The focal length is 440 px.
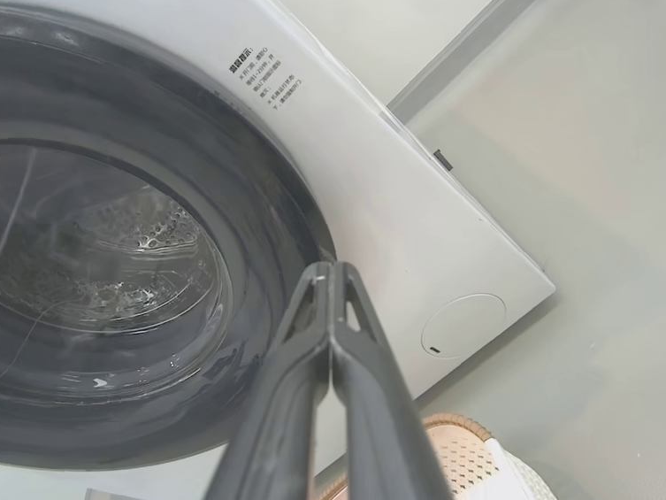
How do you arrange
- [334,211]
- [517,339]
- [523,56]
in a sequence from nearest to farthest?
[334,211], [517,339], [523,56]

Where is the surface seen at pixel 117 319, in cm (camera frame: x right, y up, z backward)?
(-24.6, -7.9, -50.0)

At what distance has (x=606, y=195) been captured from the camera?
1.915 ft

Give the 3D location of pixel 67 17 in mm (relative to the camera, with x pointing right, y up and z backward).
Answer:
(-174, 152, -291)

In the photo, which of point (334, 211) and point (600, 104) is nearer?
point (334, 211)

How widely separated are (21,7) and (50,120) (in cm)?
7.3

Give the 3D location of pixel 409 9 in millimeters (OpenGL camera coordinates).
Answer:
(155, 490, -895)

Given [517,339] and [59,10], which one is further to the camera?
[517,339]

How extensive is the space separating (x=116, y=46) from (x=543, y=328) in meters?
0.54

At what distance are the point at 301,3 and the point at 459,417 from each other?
2.666 feet

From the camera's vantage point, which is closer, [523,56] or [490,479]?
[490,479]

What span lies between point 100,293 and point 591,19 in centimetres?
92.3

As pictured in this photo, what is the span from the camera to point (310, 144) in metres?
0.38

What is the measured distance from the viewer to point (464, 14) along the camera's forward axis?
91.1 cm

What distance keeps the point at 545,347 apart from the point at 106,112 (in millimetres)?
529

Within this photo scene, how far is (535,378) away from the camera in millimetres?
524

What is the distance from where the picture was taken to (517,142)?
0.77 meters

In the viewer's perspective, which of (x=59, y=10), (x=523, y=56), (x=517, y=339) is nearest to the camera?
(x=59, y=10)

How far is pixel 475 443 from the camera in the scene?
1.351ft

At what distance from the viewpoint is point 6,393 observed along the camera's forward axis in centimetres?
46.6

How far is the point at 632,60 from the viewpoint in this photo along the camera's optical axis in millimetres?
668

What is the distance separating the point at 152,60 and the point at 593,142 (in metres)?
0.62

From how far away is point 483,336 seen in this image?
1.816 ft
